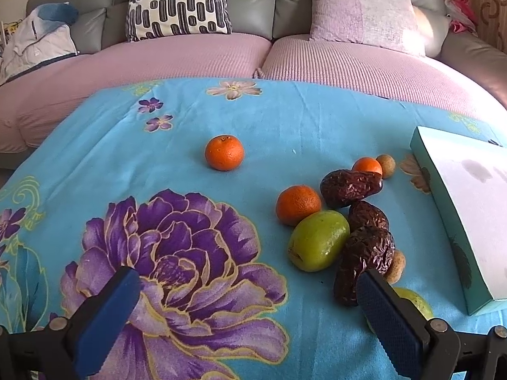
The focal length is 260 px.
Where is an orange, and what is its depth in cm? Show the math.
Pixel: (299, 200)
Endpoints: (277, 215), (316, 192)
Span in the image = sqrt((316 - 277)^2 + (215 - 192)^2) = 45 px
True span ≈ 3.7 cm
Depth = focal length * true span / span in the image = 260 * 3.7 / 45 = 21.4 cm
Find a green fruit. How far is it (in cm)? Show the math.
Pixel: (318, 238)
Endpoints: (294, 228), (340, 251)
Span in the image = sqrt((340 - 294)^2 + (251 - 228)^2) = 51 px
True span ≈ 3.6 cm
Depth = focal length * true span / span in the image = 260 * 3.6 / 51 = 18.4 cm
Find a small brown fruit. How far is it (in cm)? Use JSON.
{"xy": [386, 160], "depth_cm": 24.6}
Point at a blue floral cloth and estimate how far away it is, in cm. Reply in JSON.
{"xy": [235, 345], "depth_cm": 14.3}
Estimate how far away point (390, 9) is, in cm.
60.3
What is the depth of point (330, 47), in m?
0.621
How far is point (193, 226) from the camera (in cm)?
20.9
